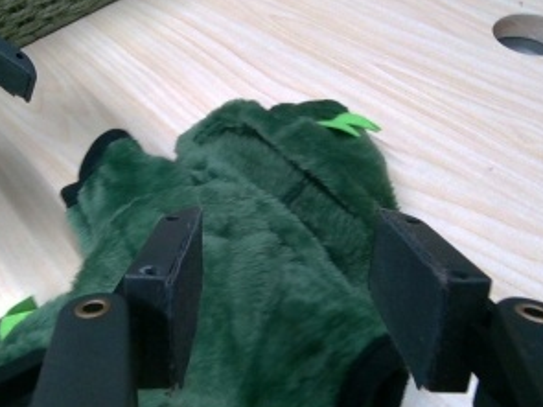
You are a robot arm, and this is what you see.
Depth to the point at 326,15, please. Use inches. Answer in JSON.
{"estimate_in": 12.4}

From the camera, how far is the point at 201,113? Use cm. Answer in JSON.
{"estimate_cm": 26.0}

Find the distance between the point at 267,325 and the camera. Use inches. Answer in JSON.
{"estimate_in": 5.2}

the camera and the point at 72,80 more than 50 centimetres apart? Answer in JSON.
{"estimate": false}

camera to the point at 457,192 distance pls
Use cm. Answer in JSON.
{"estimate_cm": 21.6}

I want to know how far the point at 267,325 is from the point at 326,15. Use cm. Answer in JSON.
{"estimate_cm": 26.4}

